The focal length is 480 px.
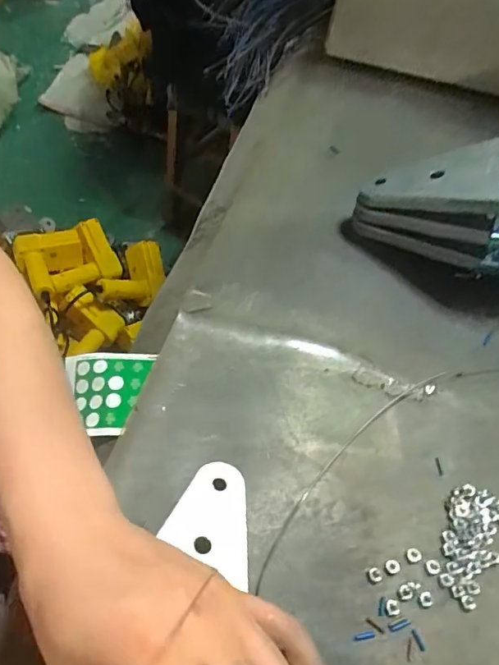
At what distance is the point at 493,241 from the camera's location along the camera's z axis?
386 mm

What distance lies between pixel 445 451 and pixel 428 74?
0.45 m

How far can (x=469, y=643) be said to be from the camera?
9.84 inches

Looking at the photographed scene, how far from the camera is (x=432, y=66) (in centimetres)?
59.2

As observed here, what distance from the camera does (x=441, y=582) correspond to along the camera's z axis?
0.27 metres

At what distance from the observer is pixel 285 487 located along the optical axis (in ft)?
0.92

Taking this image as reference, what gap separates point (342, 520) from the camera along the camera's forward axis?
0.900ft

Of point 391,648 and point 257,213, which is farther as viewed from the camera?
point 257,213

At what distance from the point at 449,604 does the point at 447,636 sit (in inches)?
0.65

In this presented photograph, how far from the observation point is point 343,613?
0.801ft

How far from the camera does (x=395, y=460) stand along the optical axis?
0.31 m

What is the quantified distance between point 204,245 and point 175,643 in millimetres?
322

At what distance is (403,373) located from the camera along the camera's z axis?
1.138 ft

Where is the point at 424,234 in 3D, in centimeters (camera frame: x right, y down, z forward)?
(12.8, -6.8, 40.5)

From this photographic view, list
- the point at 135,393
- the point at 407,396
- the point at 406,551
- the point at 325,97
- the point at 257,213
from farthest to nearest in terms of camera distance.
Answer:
1. the point at 325,97
2. the point at 257,213
3. the point at 407,396
4. the point at 135,393
5. the point at 406,551

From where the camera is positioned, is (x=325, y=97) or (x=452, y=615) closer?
(x=452, y=615)

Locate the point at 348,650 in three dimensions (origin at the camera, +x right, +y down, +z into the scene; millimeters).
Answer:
(51, 165, 234)

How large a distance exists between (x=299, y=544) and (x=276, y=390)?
9.9 cm

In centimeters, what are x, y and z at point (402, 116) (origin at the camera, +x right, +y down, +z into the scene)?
(15.1, -21.5, 57.1)

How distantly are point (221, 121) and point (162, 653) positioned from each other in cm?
146.1

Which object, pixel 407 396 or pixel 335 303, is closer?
pixel 407 396

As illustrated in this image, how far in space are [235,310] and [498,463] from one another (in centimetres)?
19.7

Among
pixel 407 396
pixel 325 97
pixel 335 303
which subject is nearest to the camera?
pixel 407 396
